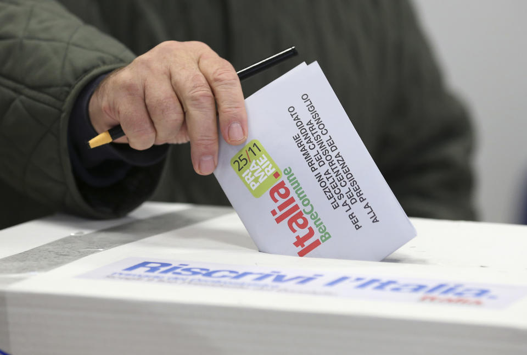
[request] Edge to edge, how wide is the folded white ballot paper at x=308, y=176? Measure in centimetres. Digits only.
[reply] 8.8
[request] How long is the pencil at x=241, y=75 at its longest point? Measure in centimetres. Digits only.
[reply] 14.8
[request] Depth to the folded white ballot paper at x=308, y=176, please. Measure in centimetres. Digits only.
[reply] 54.7
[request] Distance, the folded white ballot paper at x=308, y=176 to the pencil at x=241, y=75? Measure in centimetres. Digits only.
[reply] 8.3
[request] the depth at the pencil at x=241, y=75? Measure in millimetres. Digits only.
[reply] 575
